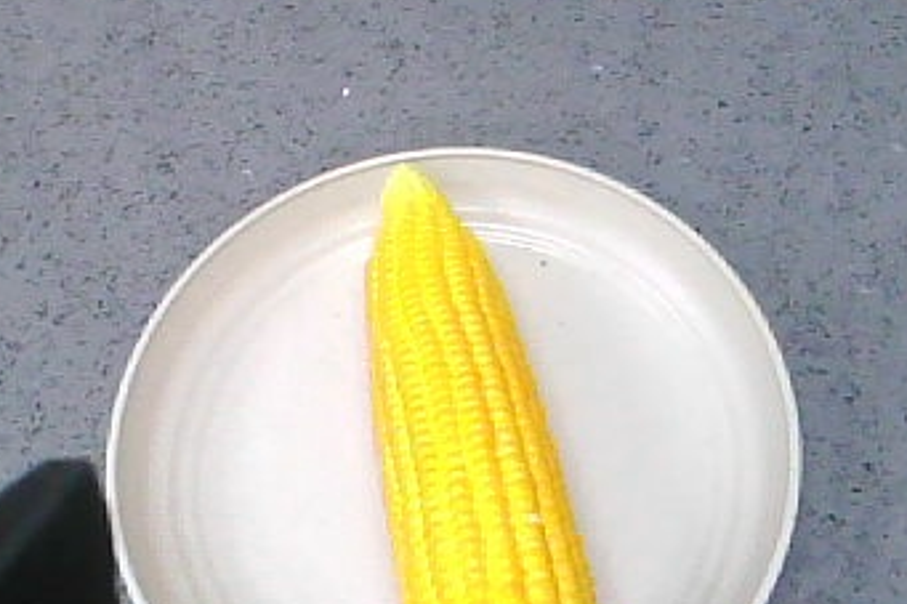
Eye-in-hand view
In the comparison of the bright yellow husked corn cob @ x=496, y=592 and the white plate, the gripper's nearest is the bright yellow husked corn cob.
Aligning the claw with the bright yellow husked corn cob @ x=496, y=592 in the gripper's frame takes 0.4 cm left and 13.6 cm down.
